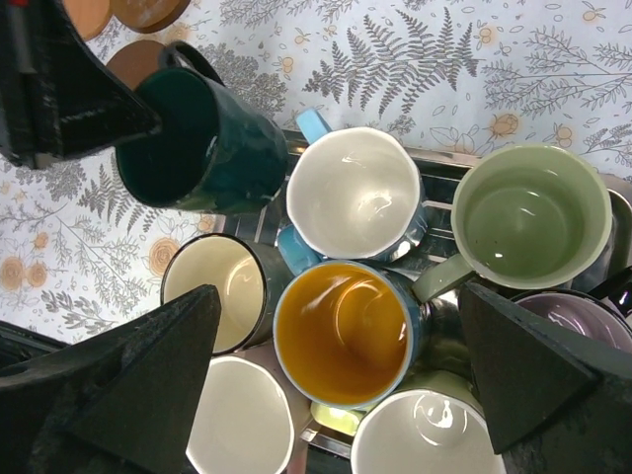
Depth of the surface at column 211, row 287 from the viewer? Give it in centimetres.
~14.5 centimeters
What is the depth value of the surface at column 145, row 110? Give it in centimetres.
~28.5 centimeters
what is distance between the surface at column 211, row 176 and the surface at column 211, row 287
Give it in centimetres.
~12.7 centimeters
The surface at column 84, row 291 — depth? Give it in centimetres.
~47.2 centimeters
